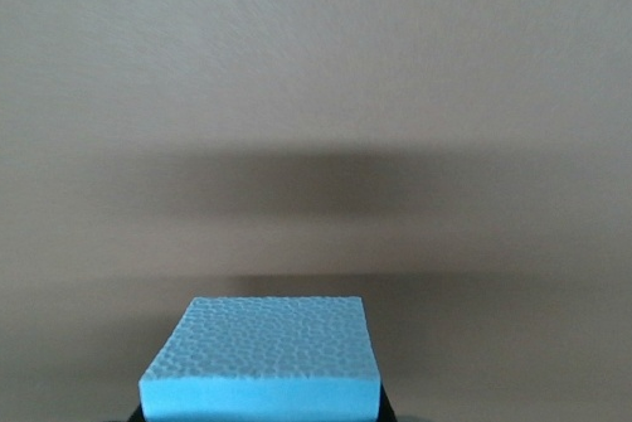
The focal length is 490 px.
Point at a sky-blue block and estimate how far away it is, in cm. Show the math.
Location: (261, 388)
Edges: (141, 399), (378, 399)
Apparent span = 378 - 141 = 237 px
Real span ≈ 5.6 cm
Depth = focal length × real span / apparent span = 490 × 5.6 / 237 = 11.6 cm
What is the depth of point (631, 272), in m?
0.226
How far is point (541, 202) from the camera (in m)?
0.214
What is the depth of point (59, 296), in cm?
21.0
